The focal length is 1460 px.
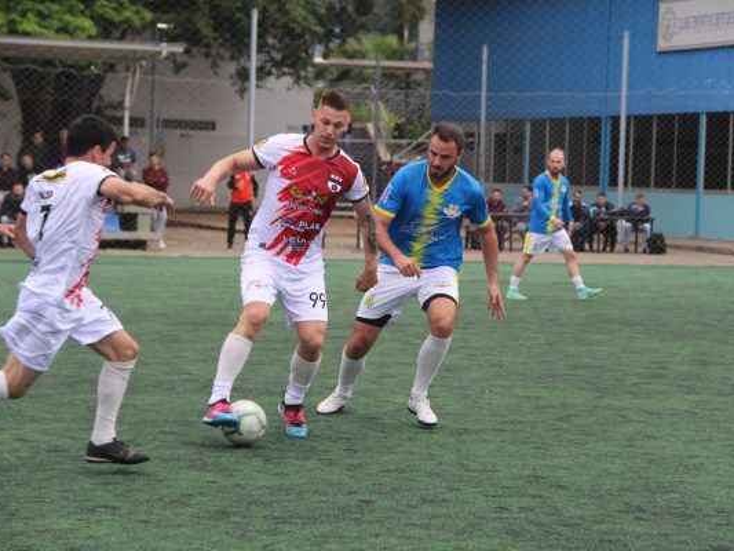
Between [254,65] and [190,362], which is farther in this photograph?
[254,65]

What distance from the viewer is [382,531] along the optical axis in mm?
5949

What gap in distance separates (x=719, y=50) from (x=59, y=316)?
29.3 meters

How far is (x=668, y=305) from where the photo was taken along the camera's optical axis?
17.7m

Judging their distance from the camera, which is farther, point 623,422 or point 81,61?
point 81,61

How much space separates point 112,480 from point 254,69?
19390 mm

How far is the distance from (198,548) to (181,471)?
5.10 feet

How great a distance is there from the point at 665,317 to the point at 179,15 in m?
23.4

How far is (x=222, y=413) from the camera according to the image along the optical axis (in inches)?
298

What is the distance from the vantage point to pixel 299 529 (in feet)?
19.5

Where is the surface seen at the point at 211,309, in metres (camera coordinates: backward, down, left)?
(-15.99, 0.37, 1.70)

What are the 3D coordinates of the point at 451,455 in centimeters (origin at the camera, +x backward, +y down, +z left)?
(-773, 95, -44)

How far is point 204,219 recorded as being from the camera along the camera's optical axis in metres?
41.0

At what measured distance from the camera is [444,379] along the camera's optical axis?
425 inches

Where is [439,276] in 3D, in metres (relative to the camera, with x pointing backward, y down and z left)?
(-8.93, 0.00, -0.45)

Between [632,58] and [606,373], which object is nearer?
[606,373]

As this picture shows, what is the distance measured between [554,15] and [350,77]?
3044cm

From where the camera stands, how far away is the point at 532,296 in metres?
18.7

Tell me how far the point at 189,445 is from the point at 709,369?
5252mm

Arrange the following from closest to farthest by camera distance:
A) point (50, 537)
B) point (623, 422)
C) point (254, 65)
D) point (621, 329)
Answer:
point (50, 537)
point (623, 422)
point (621, 329)
point (254, 65)

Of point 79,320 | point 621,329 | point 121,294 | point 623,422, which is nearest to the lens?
point 79,320

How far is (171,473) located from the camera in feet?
23.2

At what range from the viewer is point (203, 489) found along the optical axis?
22.0 feet
